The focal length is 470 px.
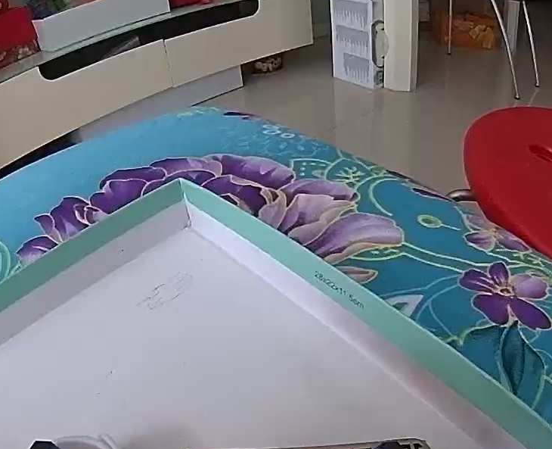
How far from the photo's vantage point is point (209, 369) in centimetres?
18.4

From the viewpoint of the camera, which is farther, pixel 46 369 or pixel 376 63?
pixel 376 63

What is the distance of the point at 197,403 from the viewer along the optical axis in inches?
6.70

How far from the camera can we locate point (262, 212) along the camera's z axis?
0.268 metres

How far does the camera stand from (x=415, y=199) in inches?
10.82

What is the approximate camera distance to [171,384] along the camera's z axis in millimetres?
179

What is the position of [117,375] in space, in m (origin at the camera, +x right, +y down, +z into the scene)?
(-0.068, 0.064, 0.184)

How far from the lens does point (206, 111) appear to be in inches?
16.56

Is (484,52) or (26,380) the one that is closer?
(26,380)

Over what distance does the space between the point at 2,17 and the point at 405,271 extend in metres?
1.373

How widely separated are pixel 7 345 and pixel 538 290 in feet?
0.891

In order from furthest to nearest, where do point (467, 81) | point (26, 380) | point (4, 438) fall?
point (467, 81) → point (26, 380) → point (4, 438)

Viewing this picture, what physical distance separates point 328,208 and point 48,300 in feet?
0.531

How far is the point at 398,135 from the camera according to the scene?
1352 millimetres

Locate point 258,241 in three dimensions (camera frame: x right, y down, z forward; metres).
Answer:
(-0.008, 0.008, 0.219)

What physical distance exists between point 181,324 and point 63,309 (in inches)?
2.68

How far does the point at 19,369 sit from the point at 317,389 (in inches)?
5.55

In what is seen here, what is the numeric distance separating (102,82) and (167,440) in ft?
4.181

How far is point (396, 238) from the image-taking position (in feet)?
0.789

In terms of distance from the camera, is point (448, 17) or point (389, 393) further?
point (448, 17)

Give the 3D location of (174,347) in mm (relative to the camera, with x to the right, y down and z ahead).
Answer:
(-44, 54, 194)

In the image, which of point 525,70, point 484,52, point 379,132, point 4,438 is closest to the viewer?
point 4,438

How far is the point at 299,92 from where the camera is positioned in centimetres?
162.6
